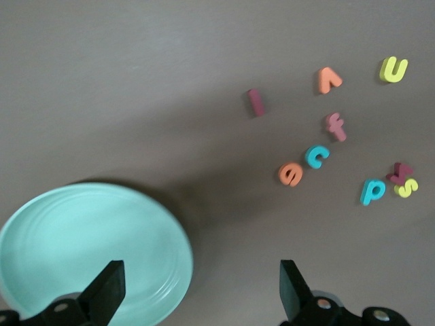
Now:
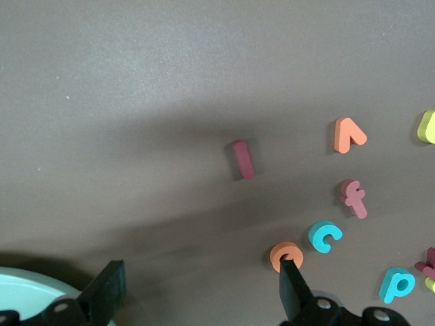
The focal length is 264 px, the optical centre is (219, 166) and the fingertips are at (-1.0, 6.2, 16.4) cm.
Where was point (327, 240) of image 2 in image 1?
[318, 159]
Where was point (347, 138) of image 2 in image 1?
[327, 82]
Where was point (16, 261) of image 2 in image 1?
[113, 182]
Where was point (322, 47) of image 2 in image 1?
[305, 17]
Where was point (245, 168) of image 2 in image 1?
[258, 108]
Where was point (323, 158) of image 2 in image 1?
[312, 98]
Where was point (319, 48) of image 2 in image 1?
[303, 18]
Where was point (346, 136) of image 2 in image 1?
[326, 81]
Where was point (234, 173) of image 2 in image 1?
[249, 113]
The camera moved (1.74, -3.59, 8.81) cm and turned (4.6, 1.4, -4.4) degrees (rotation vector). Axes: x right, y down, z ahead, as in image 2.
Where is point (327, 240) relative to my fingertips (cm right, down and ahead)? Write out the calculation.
Same point in image 1: (318, 159)
Lens distortion: small
With the camera's turn undone = (318, 159) rotated by (-4.6, -1.4, 4.4) degrees = (310, 187)
Disparity in y = 187 - 240 = -53 px
Pixels from centre = 187 - 166 = 21 px
Depth = (focal length * move down - pixels from centre * move ahead) / disparity = (264 * (-3.59) - 21 * 8.81) / (-53) = (-947.76 - 185.01) / (-53) = -1132.77 / (-53) = 21.4 cm
Right of the camera = (x - centre x) * depth / focal length = (327 - 219) * 21.4 / 264 = 8.8 cm
Down from the camera = (y - centre y) * depth / focal length = (240 - 166) * 21.4 / 264 = 6.0 cm
Offset = (right, down, depth) - fingertips = (8.8, 6.0, 21.4) - (-1.0, 6.2, 16.4) = (9.8, -0.2, 5.0) cm
Between the fingers? no
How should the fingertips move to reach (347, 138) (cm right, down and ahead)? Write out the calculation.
Same point in image 1: (327, 82)
Lens distortion: small
With the camera's turn undone = (327, 82) rotated by (-4.6, -1.4, 4.4) degrees = (323, 113)
Disparity in y = 113 - 138 = -25 px
Pixels from centre = 113 - 166 = -53 px
Depth = (focal length * move down - pixels from centre * move ahead) / disparity = (264 * (-3.59) - (-53) * 8.81) / (-25) = (-947.76 - (-466.93)) / (-25) = -480.83 / (-25) = 19.2 cm
Right of the camera = (x - centre x) * depth / focal length = (347 - 219) * 19.2 / 264 = 9.3 cm
Down from the camera = (y - centre y) * depth / focal length = (138 - 166) * 19.2 / 264 = -2.0 cm
Offset = (right, down, depth) - fingertips = (9.3, -2.0, 19.2) - (-1.0, 6.2, 16.4) = (10.3, -8.2, 2.8) cm
Between the fingers? no
